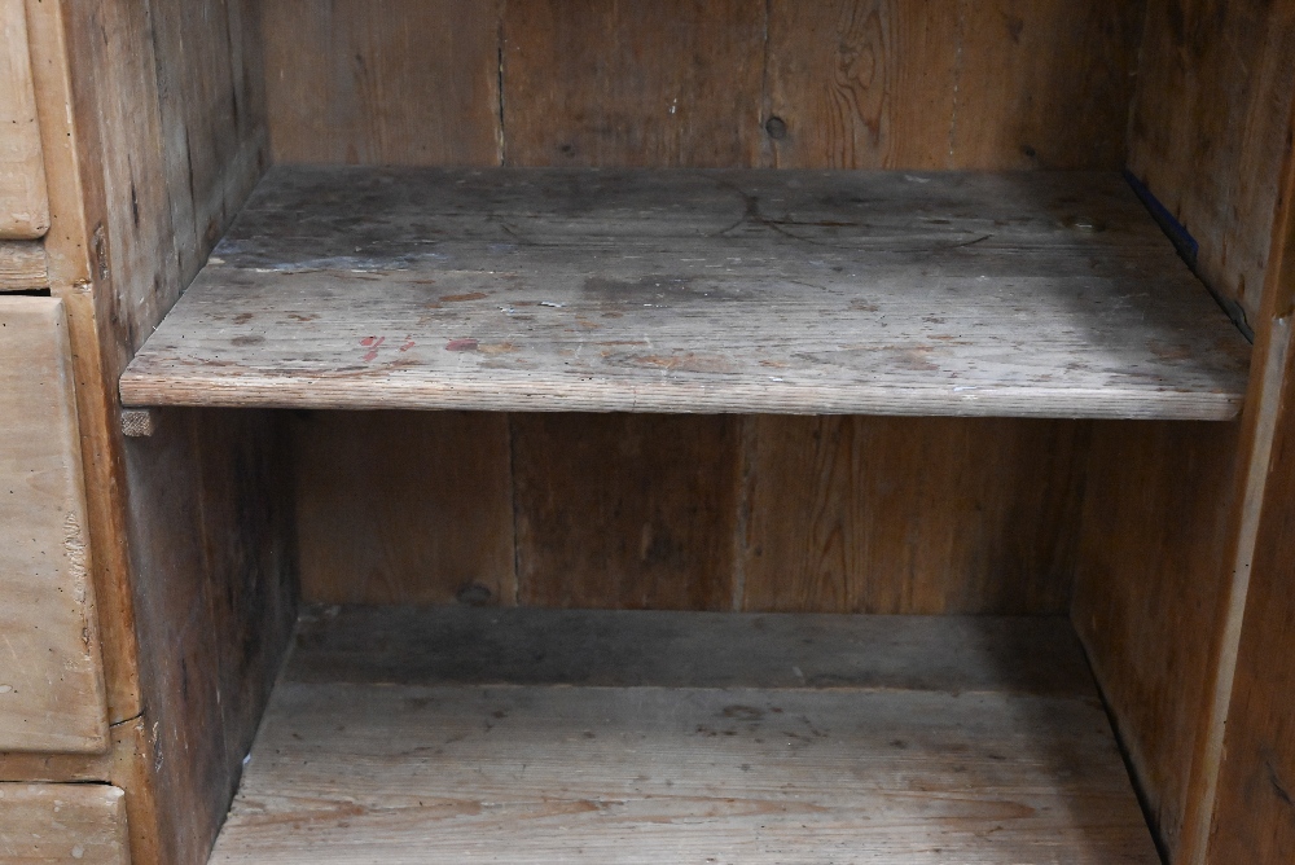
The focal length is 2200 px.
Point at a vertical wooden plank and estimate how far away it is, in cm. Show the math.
Position in the image: (91, 408)
Endpoints: (52, 7), (136, 855)
Size in pixels = sqrt((136 - 52)**2 + (855 - 7)**2) = 852 px
Physical size ~ 55.2 cm
Depth = focal length * physical size / size in pixels = 2200 * 55.2 / 852 = 142.5 cm
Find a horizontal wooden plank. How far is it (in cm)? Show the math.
Position in the image: (696, 299)
Endpoints: (183, 299), (1216, 307)
Size in pixels = sqrt((1216 - 183)**2 + (307 - 299)**2) = 1033 px
Physical size ~ 73.8 cm
Depth = focal length * physical size / size in pixels = 2200 * 73.8 / 1033 = 157.2 cm
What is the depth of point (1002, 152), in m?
1.796
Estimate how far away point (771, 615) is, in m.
1.950
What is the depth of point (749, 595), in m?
1.947
